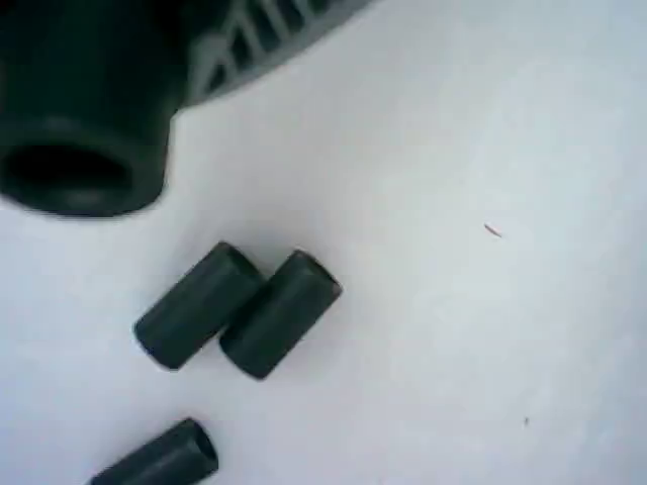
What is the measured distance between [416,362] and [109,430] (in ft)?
0.583

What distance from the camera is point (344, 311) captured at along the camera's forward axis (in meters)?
0.280

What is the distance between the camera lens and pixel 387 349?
0.888ft

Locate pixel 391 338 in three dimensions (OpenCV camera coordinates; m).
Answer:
(0.034, 0.058, 0.273)

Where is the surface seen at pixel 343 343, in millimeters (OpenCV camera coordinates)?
(5, 60, 273)

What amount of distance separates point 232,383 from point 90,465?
8.6 centimetres

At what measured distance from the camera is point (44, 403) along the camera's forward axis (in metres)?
0.263

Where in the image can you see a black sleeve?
[76, 152]

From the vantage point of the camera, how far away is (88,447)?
253 mm

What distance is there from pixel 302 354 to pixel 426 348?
0.073 m

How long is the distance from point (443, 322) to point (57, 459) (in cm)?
23.1

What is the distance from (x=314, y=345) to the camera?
0.273 m

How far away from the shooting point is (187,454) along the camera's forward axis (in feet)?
0.782

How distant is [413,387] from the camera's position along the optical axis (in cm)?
26.2

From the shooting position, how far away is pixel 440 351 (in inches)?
10.62
